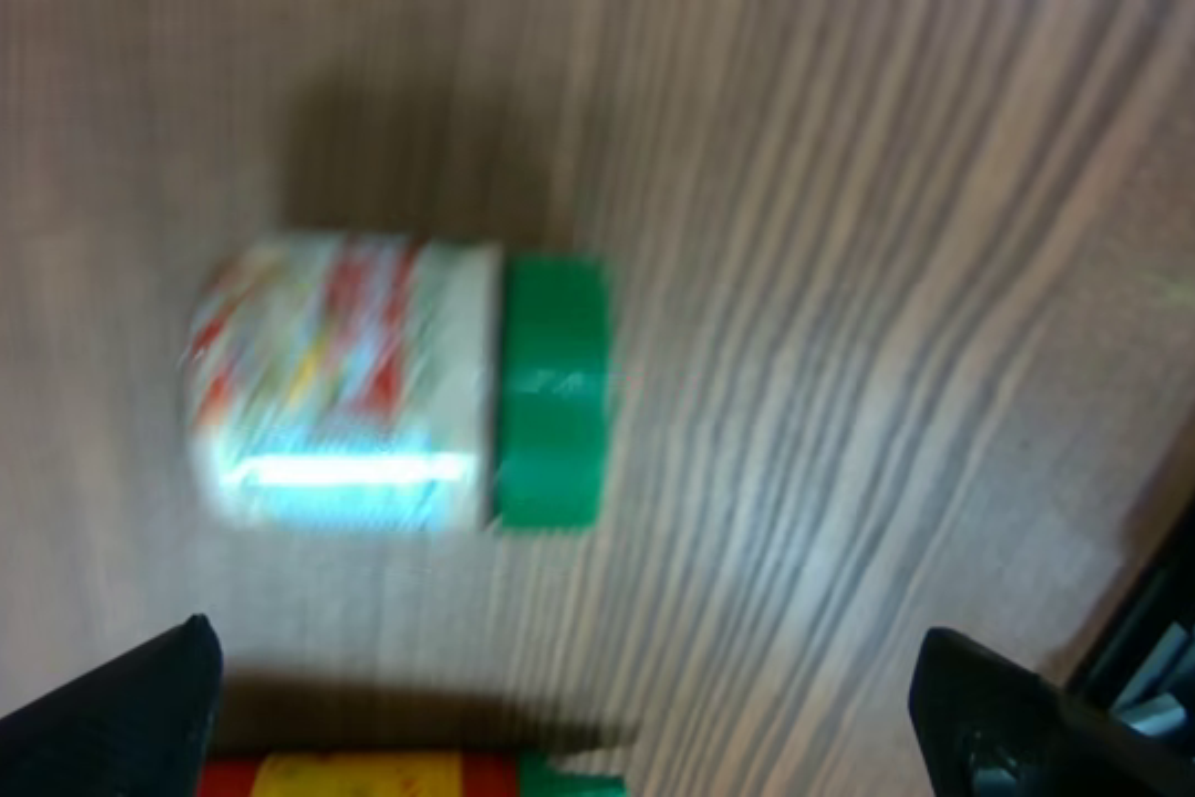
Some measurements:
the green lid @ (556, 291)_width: 2.3 cm
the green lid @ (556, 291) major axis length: 6.3 cm
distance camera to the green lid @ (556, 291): 16.2 cm
